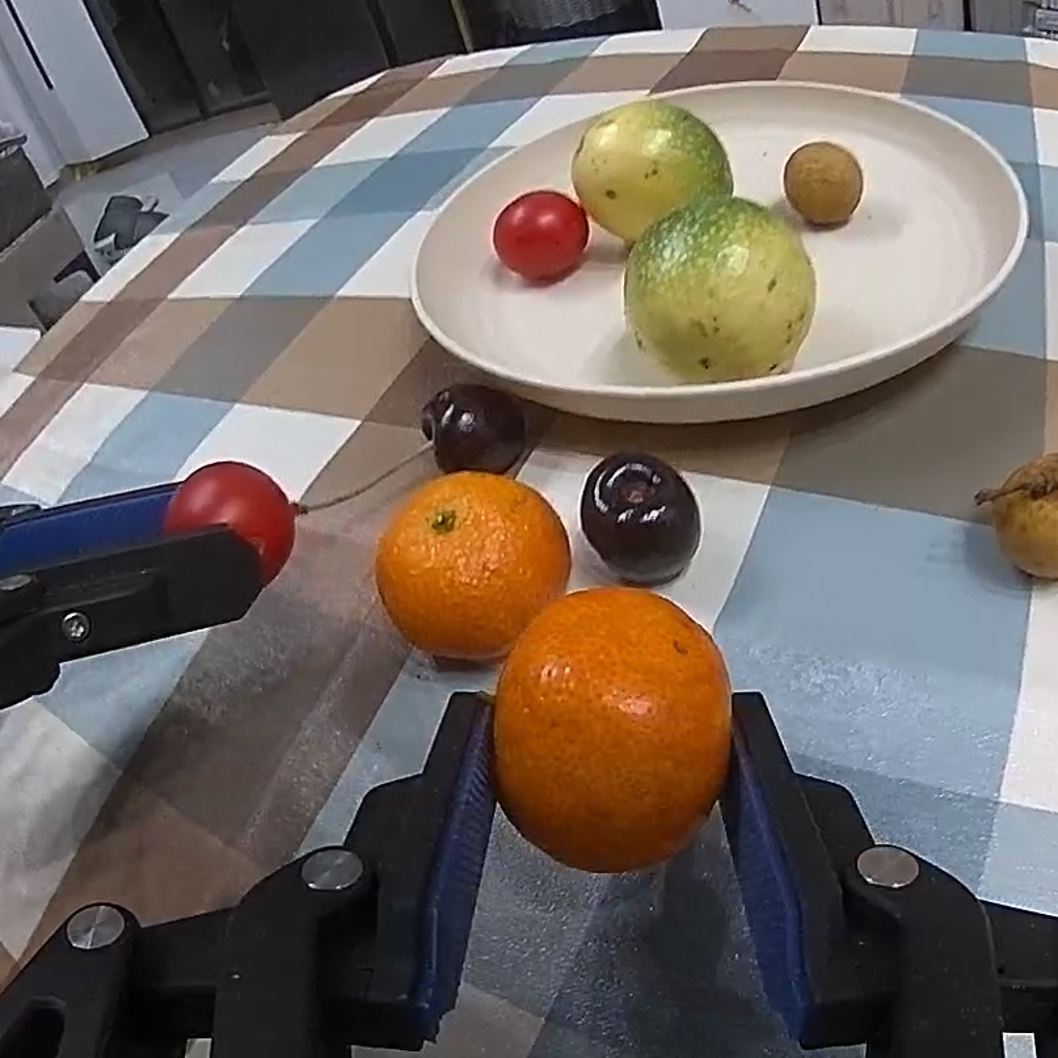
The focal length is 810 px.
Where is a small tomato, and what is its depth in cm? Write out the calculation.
Location: (542, 236)
Opposite edges: (508, 270), (577, 201)
Size in pixels = √((577 - 508)² + (270 - 201)²) = 98 px
Real size ≈ 3.2 cm
Depth = focal length × real size / size in pixels = 810 × 3.2 / 98 = 26.4 cm
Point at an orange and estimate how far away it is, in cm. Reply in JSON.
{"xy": [614, 730], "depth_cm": 9.9}
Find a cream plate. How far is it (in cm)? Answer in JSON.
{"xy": [961, 193], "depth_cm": 23.8}
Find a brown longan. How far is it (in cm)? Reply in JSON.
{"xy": [1053, 514], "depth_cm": 14.2}
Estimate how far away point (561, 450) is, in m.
0.216
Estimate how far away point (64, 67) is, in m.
2.196
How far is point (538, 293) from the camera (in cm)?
26.4
